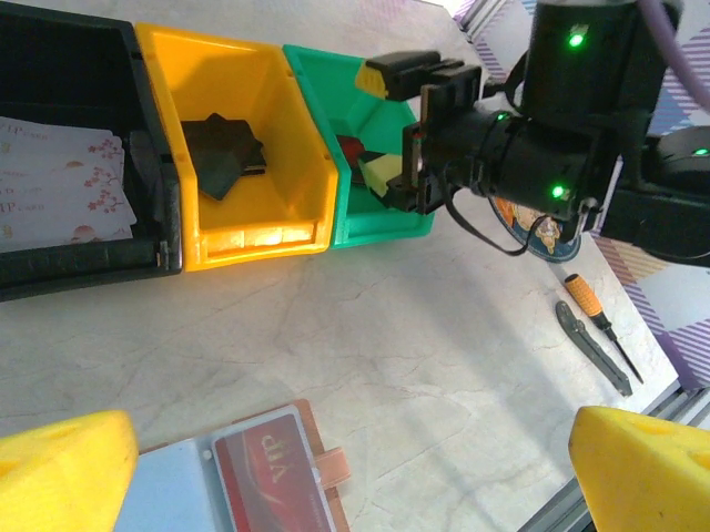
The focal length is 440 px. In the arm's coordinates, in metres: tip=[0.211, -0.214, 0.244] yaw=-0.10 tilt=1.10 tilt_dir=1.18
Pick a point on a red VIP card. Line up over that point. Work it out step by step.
Red VIP card: at (272, 482)
Where the gripper would land: (173, 503)
Error right in the picture ≈ 0.058 m
Error up in the picture ≈ 0.014 m
Picture right, in the arm's axes = (cos(yaw), sin(yaw)) = (cos(-0.10), sin(-0.10)) = (0.995, -0.100)
Picture up, in the arm's axes = (-sin(yaw), cos(yaw)) = (0.100, 0.995)
Move = error right · picture right + error up · picture up = 0.058 · (0.995, -0.100) + 0.014 · (0.100, 0.995) = (0.059, 0.008) m
New position = tip + move = (0.211, -0.214) + (0.059, 0.008) = (0.270, -0.206) m
Distance to move = √(0.059² + 0.008²) = 0.060 m
Lined up before the move (within 0.02 m)? 0.060 ≥ 0.02, so no
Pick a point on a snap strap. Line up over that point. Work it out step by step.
Snap strap: at (334, 467)
Where the gripper would land: (173, 503)
Error right in the picture ≈ 0.102 m
Error up in the picture ≈ 0.025 m
Picture right, in the arm's axes = (cos(yaw), sin(yaw)) = (cos(-0.10), sin(-0.10)) = (0.995, -0.100)
Picture up, in the arm's axes = (-sin(yaw), cos(yaw)) = (0.100, 0.995)
Move = error right · picture right + error up · picture up = 0.102 · (0.995, -0.100) + 0.025 · (0.100, 0.995) = (0.104, 0.015) m
New position = tip + move = (0.211, -0.214) + (0.104, 0.015) = (0.315, -0.199) m
Distance to move = √(0.104² + 0.015²) = 0.105 m
Lined up before the move (within 0.02 m)? 0.105 ≥ 0.02, so no
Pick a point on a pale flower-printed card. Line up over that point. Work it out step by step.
Pale flower-printed card: at (61, 183)
Where the gripper would land: (173, 503)
Error right in the picture ≈ -0.115 m
Error up in the picture ≈ 0.197 m
Picture right, in the arm's axes = (cos(yaw), sin(yaw)) = (cos(-0.10), sin(-0.10)) = (0.995, -0.100)
Picture up, in the arm's axes = (-sin(yaw), cos(yaw)) = (0.100, 0.995)
Move = error right · picture right + error up · picture up = -0.115 · (0.995, -0.100) + 0.197 · (0.100, 0.995) = (-0.095, 0.208) m
New position = tip + move = (0.211, -0.214) + (-0.095, 0.208) = (0.116, -0.006) m
Distance to move = √((-0.095)² + 0.208²) = 0.229 m
Lined up before the move (within 0.02 m)? 0.229 ≥ 0.02, so no
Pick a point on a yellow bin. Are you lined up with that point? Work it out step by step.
Yellow bin: at (261, 237)
Where the gripper would land: (173, 503)
Error right in the picture ≈ 0.023 m
Error up in the picture ≈ 0.174 m
Picture right, in the arm's axes = (cos(yaw), sin(yaw)) = (cos(-0.10), sin(-0.10)) = (0.995, -0.100)
Picture up, in the arm's axes = (-sin(yaw), cos(yaw)) = (0.100, 0.995)
Move = error right · picture right + error up · picture up = 0.023 · (0.995, -0.100) + 0.174 · (0.100, 0.995) = (0.040, 0.171) m
New position = tip + move = (0.211, -0.214) + (0.040, 0.171) = (0.251, -0.043) m
Distance to move = √(0.040² + 0.171²) = 0.176 m
Lined up (within 0.02 m)? 0.176 ≥ 0.02, so no
